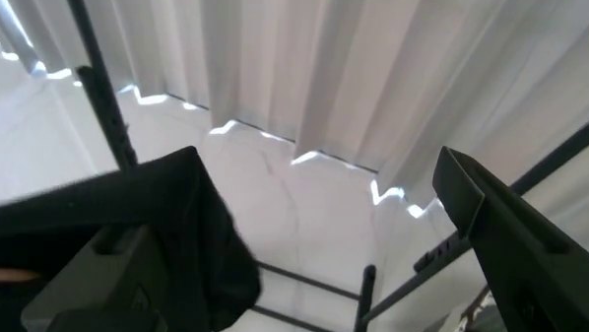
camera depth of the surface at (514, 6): 81.1 cm
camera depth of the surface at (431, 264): 63.2 cm
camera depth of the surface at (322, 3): 99.5 cm
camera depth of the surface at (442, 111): 106.0 cm
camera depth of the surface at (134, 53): 135.2 cm
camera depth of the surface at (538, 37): 83.4 cm
